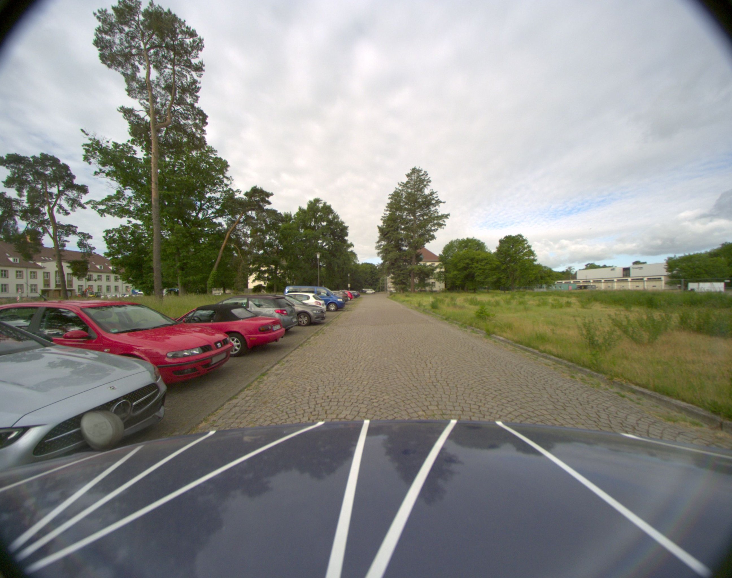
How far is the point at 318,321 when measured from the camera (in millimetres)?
11766

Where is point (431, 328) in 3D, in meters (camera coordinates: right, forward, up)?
(2.73, 10.96, -1.58)

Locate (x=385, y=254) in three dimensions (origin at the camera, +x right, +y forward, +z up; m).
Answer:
(4.44, 62.21, 8.90)

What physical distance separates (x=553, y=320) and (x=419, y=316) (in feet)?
22.0

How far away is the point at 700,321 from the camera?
7209 millimetres

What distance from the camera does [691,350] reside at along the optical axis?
628 centimetres

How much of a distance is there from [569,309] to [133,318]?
22159 mm

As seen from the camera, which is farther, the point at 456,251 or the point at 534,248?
the point at 456,251

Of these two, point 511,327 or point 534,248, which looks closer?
point 511,327

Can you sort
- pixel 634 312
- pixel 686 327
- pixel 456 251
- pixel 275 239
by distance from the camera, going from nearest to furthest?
pixel 686 327 → pixel 634 312 → pixel 275 239 → pixel 456 251

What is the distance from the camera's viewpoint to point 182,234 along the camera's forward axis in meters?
39.8

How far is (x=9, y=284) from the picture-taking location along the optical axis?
68.0 m

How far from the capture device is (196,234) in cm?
4191

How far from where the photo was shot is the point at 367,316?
15.6 m

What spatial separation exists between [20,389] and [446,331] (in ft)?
33.4

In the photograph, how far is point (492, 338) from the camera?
8432 mm

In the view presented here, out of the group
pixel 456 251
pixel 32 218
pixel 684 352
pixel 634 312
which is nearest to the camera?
pixel 684 352

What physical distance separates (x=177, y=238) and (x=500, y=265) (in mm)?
54293

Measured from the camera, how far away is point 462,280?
65012 mm

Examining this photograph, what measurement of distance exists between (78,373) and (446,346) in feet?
24.2

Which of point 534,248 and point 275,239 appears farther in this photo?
point 275,239

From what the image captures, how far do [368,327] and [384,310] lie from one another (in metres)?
8.75

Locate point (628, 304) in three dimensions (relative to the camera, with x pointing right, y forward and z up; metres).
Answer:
(16.96, 16.71, -0.79)
